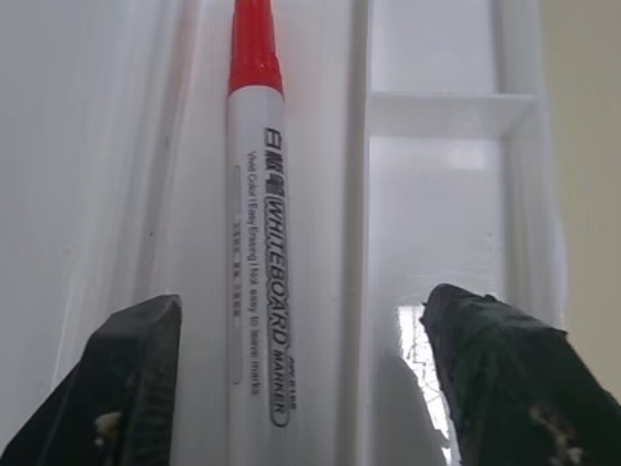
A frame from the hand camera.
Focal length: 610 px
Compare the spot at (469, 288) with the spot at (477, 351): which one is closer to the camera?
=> spot at (477, 351)
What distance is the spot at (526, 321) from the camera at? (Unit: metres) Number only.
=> 0.085
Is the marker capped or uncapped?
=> Capped
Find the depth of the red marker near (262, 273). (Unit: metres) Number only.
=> 0.123
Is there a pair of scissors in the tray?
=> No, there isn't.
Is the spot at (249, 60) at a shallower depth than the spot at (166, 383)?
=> No.
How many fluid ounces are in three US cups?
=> There are 24 US fluid ounces in three US cups.
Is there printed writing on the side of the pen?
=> Yes, there is printed writing along its side.
